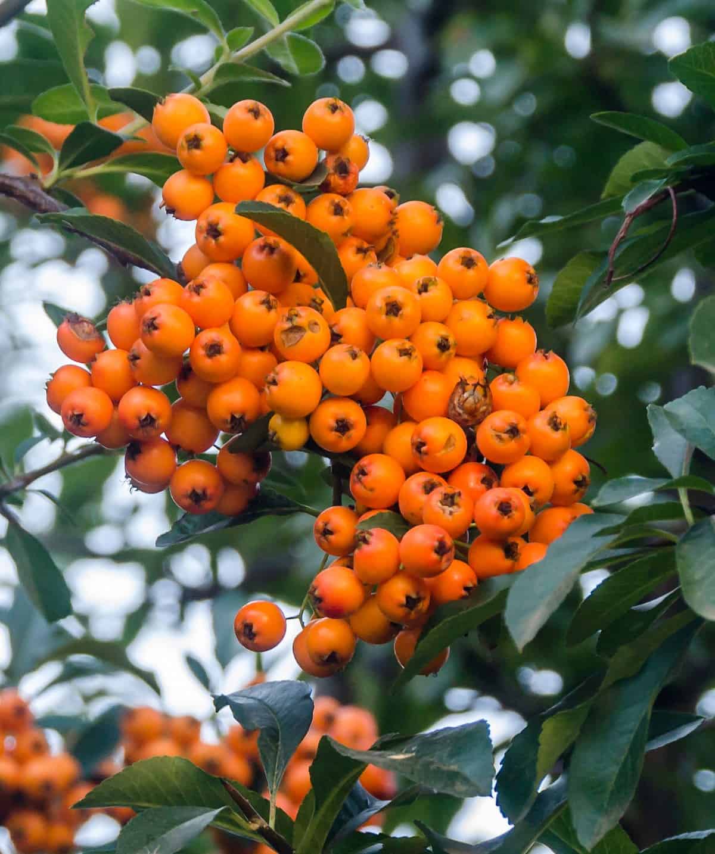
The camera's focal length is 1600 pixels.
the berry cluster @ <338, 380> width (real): 5 cm
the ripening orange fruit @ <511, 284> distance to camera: 22 cm
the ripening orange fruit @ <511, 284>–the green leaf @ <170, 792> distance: 8 cm
